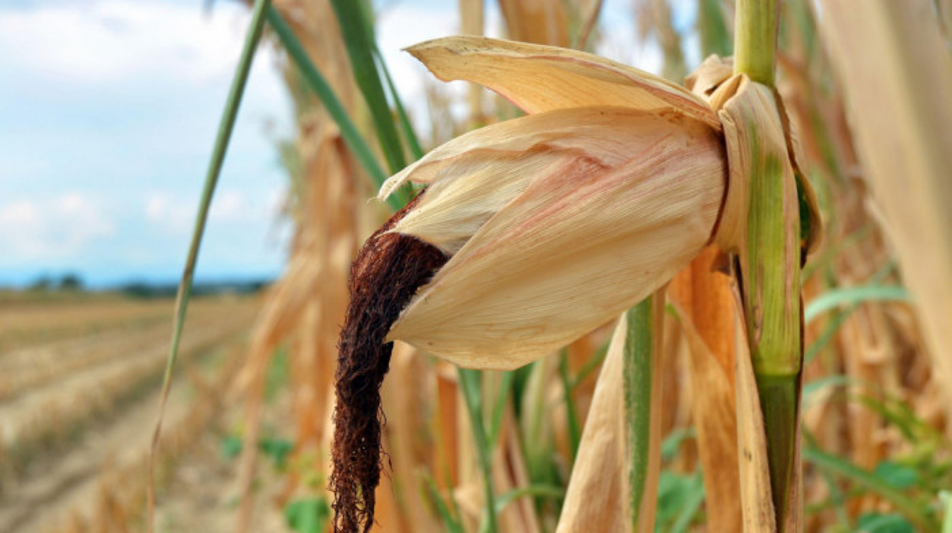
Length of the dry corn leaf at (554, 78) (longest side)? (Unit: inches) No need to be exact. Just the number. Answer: 5
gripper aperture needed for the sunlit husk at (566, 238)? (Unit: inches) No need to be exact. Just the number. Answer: 4
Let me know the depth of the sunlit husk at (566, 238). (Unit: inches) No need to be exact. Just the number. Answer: 17
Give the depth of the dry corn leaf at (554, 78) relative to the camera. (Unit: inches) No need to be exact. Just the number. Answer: 19
